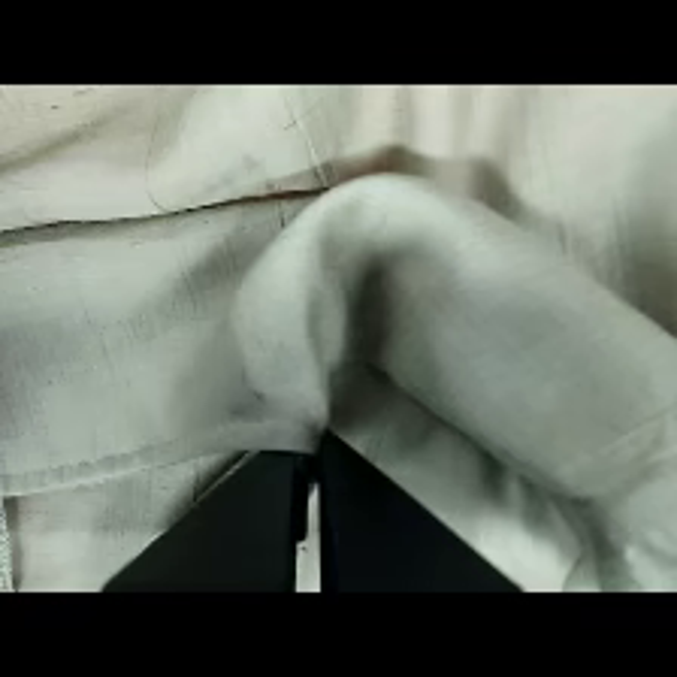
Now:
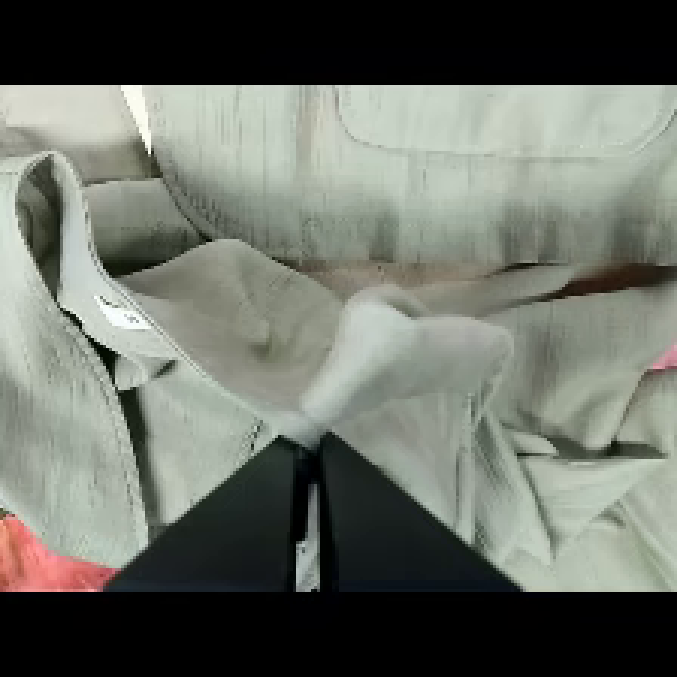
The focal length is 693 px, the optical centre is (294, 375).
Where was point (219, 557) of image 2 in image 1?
on the gripper
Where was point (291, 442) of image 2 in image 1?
on the gripper
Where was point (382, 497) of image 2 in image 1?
on the gripper
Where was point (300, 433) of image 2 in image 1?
moved
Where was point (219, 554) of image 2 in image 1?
on the gripper
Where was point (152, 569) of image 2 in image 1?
on the gripper
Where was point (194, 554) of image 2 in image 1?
on the gripper
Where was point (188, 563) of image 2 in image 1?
on the gripper
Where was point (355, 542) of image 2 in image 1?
on the gripper
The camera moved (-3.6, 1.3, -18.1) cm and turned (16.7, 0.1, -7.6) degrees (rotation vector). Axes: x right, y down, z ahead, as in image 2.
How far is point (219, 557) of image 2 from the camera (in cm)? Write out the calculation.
Match in image 1: it moves with the camera, so can't triangulate
Depth by eye ~ 10.3 cm
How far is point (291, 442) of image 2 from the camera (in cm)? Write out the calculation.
Match in image 1: it moves with the camera, so can't triangulate
Depth by eye ~ 15.4 cm
